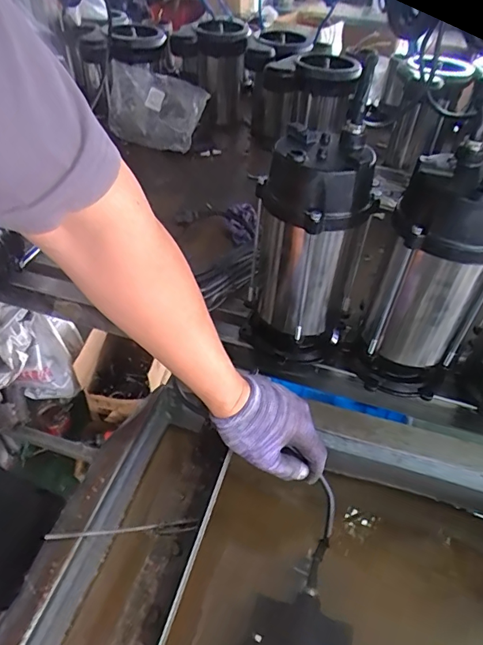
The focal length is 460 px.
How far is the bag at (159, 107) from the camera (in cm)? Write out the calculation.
Edges: (111, 63), (209, 99)
True size ~ 25.5 cm
Size in pixels = sqrt((209 - 111)**2 + (99 - 63)**2) = 104 px
Distance from the camera = focal length * true size / size in pixels = 460 * 25.5 / 104 = 112.8 cm
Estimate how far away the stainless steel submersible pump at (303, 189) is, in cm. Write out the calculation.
Edges: (363, 65), (340, 337)
True size ~ 35.1 cm
Size in pixels = sqrt((363 - 340)**2 + (337 - 65)**2) = 273 px
Distance from the camera = focal length * true size / size in pixels = 460 * 35.1 / 273 = 59.1 cm
